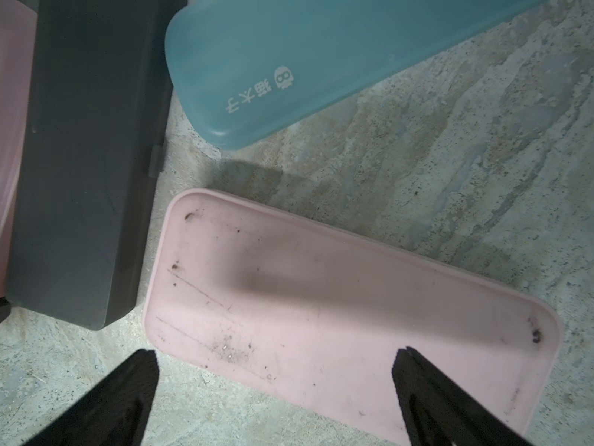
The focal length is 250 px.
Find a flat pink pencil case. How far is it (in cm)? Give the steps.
Pixel: (332, 309)
Edge pixels: (154, 265), (541, 394)
Apparent size = √((541 - 154)² + (394 - 265)²) = 408 px
Physical size ≈ 19.5 cm
Distance from the camera = focal length · physical size / apparent size = 250 · 19.5 / 408 = 11.9 cm
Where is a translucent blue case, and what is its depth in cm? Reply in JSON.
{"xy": [293, 57], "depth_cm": 13.0}
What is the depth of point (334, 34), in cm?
12.7
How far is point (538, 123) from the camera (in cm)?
13.2
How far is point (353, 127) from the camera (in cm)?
14.3
